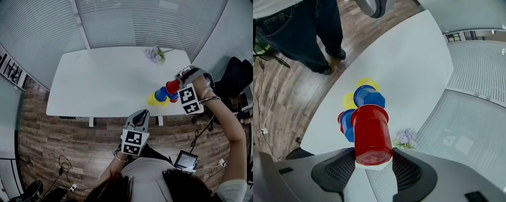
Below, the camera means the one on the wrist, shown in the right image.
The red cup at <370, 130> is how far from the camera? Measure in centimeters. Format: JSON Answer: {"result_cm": 10.1}
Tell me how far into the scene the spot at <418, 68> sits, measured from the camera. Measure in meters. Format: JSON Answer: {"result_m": 0.378}
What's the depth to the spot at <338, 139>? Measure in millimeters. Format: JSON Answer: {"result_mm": 290}
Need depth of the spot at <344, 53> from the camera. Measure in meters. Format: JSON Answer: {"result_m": 0.791}
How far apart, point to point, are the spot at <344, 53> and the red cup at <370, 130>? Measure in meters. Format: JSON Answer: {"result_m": 1.010}
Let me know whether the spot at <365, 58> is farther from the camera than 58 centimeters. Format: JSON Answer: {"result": false}
